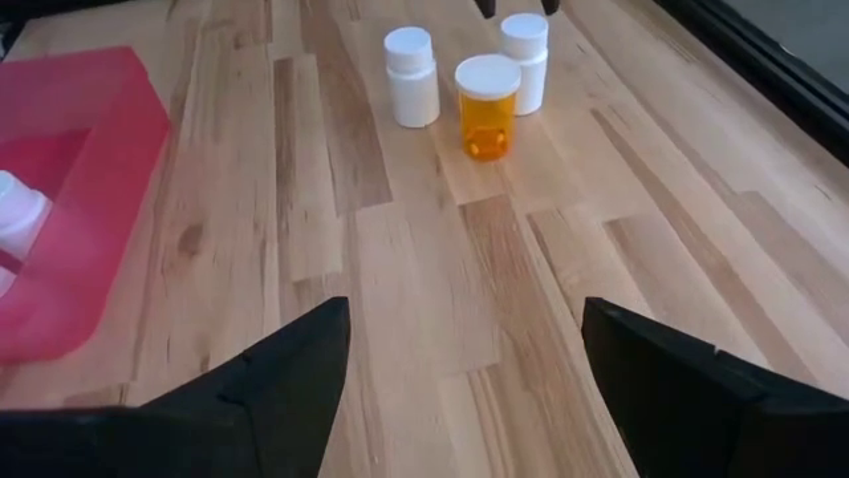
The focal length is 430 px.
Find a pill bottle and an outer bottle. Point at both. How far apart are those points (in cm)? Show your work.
Pill bottle: at (487, 75), depth ~ 29.4 cm
Outer bottle: at (411, 64), depth ~ 31.9 cm
Difference in the image plane ~ 5.6 cm
Depth difference = 31.9 - 29.4 = 2.5 cm
Straight-line distance = sqrt(difference in the image plane**2 + depth difference**2) = sqrt(5.6**2 + 2.5**2) = 6.1 cm
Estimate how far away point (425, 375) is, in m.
0.245
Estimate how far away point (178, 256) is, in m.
0.310
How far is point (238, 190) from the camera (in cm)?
34.4
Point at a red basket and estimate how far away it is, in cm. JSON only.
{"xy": [84, 118], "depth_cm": 39.6}
